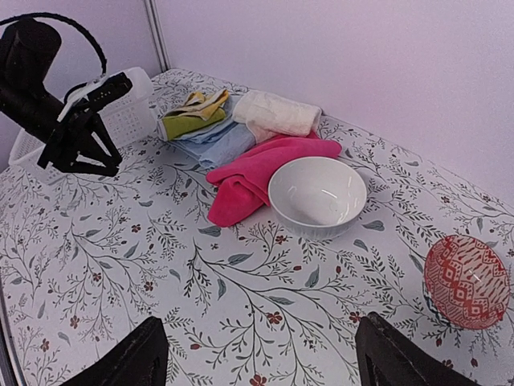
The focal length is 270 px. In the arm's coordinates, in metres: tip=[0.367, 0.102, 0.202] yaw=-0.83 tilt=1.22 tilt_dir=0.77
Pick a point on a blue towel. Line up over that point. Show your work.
Blue towel: at (219, 143)
Going straight down, the gripper lands at: (275, 379)
Gap right in the picture ≈ -0.074 m
Gap up in the picture ≈ 0.339 m
Picture right, in the arm's axes = (cos(yaw), sin(yaw)) = (cos(-0.83), sin(-0.83)) = (0.675, -0.738)
Picture up, in the arm's axes = (-sin(yaw), cos(yaw)) = (0.738, 0.675)
Move = gap right × picture right + gap up × picture up = -0.074 × (0.675, -0.738) + 0.339 × (0.738, 0.675) = (0.200, 0.283) m
Target = tip + move = (0.367, 0.102) + (0.200, 0.283) = (0.567, 0.385) m
Distance to move = √(0.200² + 0.283²) = 0.347 m
Lined up before moving (within 0.02 m)? 0.347 ≥ 0.02, so no
